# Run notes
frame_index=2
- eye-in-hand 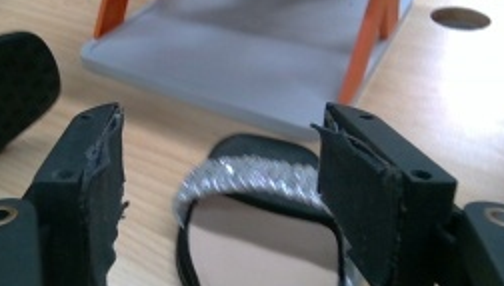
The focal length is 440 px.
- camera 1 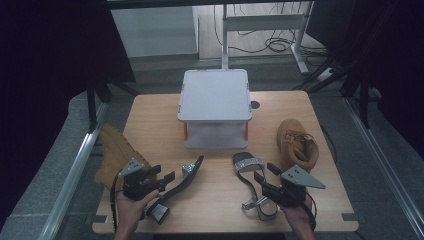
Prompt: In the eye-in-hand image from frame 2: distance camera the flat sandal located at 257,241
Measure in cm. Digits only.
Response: 22.4

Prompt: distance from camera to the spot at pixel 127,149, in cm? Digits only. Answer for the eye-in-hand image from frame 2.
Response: 29.6

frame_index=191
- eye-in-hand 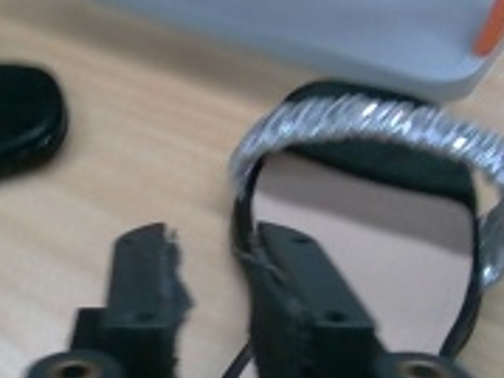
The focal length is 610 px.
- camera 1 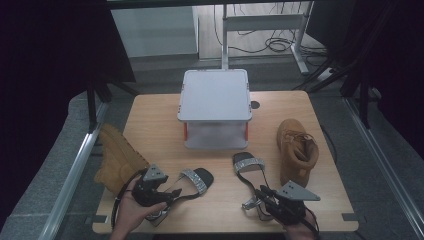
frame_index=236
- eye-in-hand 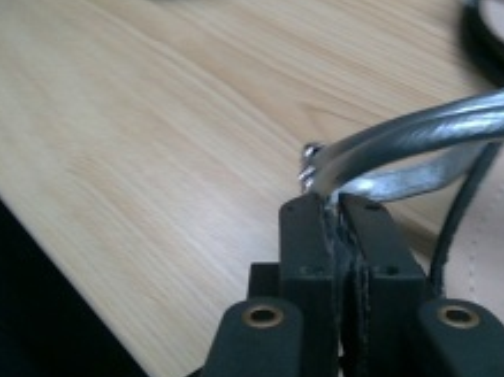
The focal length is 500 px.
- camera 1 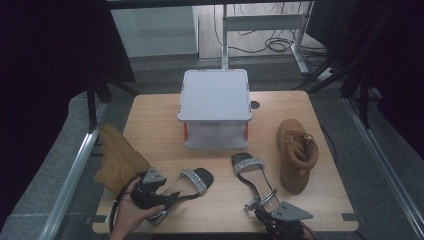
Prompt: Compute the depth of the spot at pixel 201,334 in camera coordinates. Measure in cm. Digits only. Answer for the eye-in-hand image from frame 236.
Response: 13.8

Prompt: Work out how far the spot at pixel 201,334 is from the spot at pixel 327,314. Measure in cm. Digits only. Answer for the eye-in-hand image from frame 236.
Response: 7.0

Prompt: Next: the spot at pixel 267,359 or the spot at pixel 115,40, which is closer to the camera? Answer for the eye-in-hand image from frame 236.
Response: spot at pixel 267,359

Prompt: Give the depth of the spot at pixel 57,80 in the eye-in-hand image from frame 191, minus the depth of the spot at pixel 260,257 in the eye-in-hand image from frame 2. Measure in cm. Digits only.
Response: 6.8

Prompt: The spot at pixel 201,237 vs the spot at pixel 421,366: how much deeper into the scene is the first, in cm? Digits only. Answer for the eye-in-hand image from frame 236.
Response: 9.1

